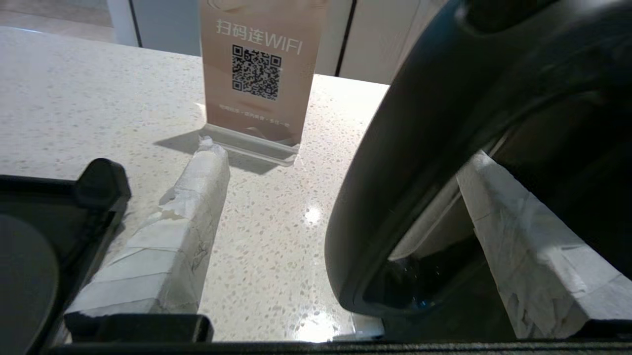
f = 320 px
**Find the distance between the surface at (1, 233) and the camera.
[a] 9.0 centimeters
[b] 20.4 centimeters
[c] 13.5 centimeters
[d] 5.9 centimeters**
[b]

**Is the surface at (106, 80) farther from the camera than the surface at (258, 315), or is it the other way around?
[a] the surface at (258, 315)
[b] the surface at (106, 80)**
[b]

**Of the surface at (368, 59) and the surface at (274, 281), which is a longer way from the camera?
[a] the surface at (274, 281)
[b] the surface at (368, 59)**
[b]

